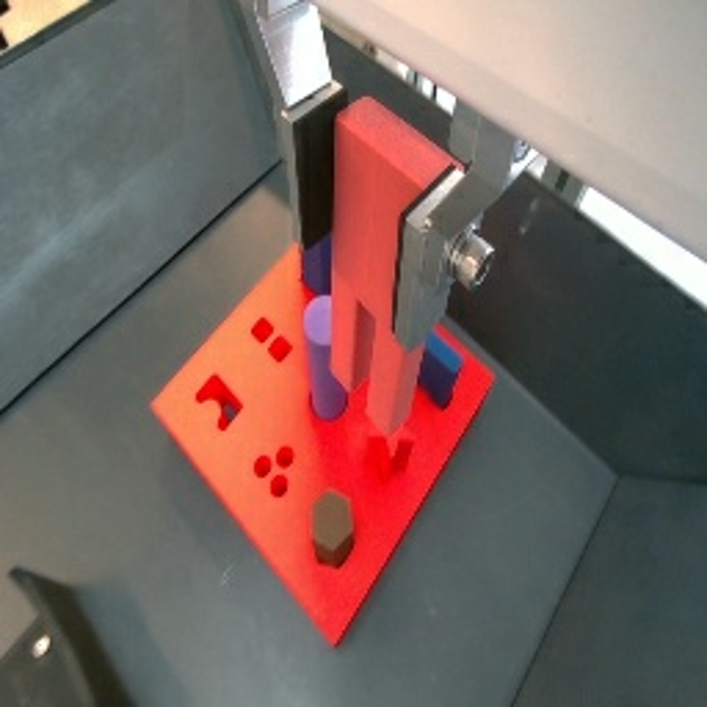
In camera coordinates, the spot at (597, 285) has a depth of 15 inches.
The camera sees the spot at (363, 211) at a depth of 6 inches.
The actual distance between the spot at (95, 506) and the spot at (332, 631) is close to 10 inches.
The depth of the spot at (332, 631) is 13 inches.
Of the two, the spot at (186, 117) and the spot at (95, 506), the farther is the spot at (186, 117).
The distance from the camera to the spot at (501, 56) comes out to 3 inches.
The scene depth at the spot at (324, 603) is 13 inches.
